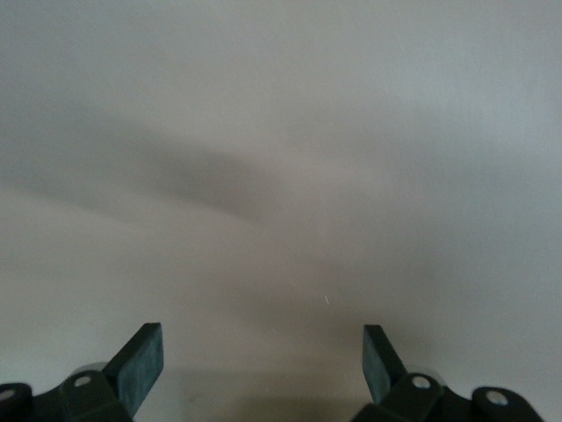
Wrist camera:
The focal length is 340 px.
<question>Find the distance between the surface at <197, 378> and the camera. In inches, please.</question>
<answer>13.6 inches</answer>
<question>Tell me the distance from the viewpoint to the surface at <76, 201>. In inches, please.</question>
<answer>10.2 inches</answer>
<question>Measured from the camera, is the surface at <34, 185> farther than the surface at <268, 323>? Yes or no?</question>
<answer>No</answer>
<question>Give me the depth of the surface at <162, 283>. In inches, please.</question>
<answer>11.5 inches</answer>
